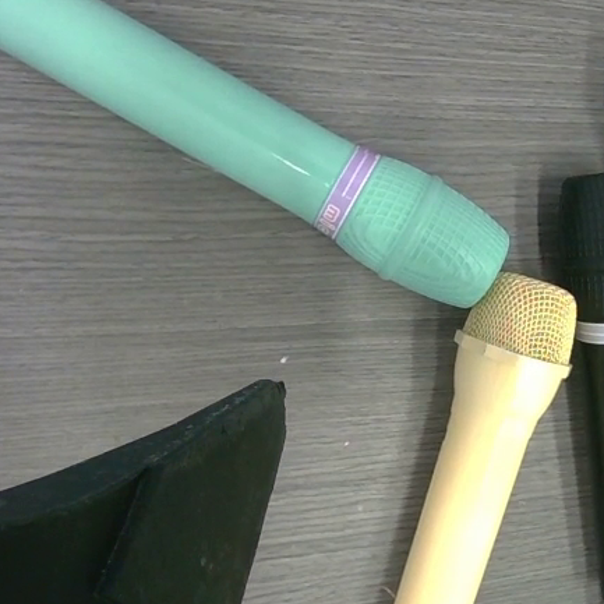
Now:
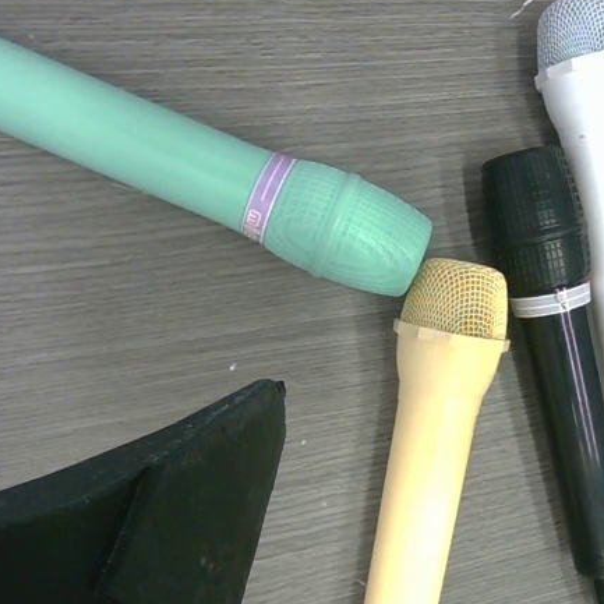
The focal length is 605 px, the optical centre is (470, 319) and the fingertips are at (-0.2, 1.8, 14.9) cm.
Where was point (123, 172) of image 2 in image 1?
[197, 148]
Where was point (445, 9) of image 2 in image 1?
[541, 11]
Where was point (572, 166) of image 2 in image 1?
out of view
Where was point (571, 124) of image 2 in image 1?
out of view
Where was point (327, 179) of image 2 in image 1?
[411, 181]
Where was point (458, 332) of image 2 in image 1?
[526, 354]
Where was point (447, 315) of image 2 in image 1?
[517, 335]
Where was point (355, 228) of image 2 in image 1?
[435, 235]
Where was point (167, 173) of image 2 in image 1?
[247, 156]
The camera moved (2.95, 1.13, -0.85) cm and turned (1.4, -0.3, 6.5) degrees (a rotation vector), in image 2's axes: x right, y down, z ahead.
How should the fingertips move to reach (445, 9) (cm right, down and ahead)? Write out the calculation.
In image 1: (541, 11)
Lens distortion: small
Without the rotation = (541, 11) rotated by (-1.4, 0.3, -6.5) degrees = (509, 23)
Shift in x = 509 − 445 = 64 px
Pixels from centre = 509 − 470 = 39 px
Depth = (focal length × move right − pixels from centre × move ahead) ÷ shift = (605 × 2.95 − 39 × (-0.85)) ÷ 64 = (1784.75 − (-33.15)) ÷ 64 = 1817.9 ÷ 64 = 28.4 cm
Right of the camera = (x − centre x) × depth ÷ focal length = (445 − 470) × 28.4 ÷ 605 = -1.2 cm
Down from the camera = (y − centre y) × depth ÷ focal length = (9 − 319) × 28.4 ÷ 605 = -14.6 cm
Offset = (right, down, depth) − fingertips = (-1.2, -14.6, 28.4) − (-0.2, 1.8, 14.9) = (-1.0, -16.4, 13.5) cm
Between the fingers? no
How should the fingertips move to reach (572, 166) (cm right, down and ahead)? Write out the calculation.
In image 1: out of view, so can't triangulate
Estimated depth ≈ 27.4 cm
Right of the camera = (x − centre x) × depth ÷ focal length = (572 − 470) × 27.4 ÷ 605 = 4.6 cm
Down from the camera = (y − centre y) × depth ÷ focal length = (166 − 319) × 27.4 ÷ 605 = -6.9 cm
Offset = (right, down, depth) − fingertips = (4.6, -6.9, 27.4) − (-0.2, 1.8, 14.9) = (4.8, -8.7, 12.5) cm
Between the fingers? no
